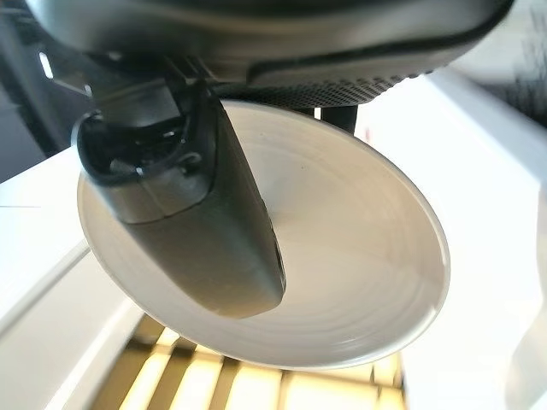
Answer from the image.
**the spot at (254, 339) or the spot at (267, 140) nearer to camera**
The spot at (267, 140)

**Report the depth value at the spot at (156, 100).**
About 5.0 cm

**Along the optical axis, what's the offset from the spot at (264, 302) to the spot at (278, 357)?**
About 9.7 cm

**the depth at the spot at (108, 255)?**
About 15.6 cm

**What's the depth of the spot at (420, 228) in this frame?**
About 11.3 cm

**Find the distance between the spot at (267, 140) and the spot at (254, 339).**
About 15.1 cm

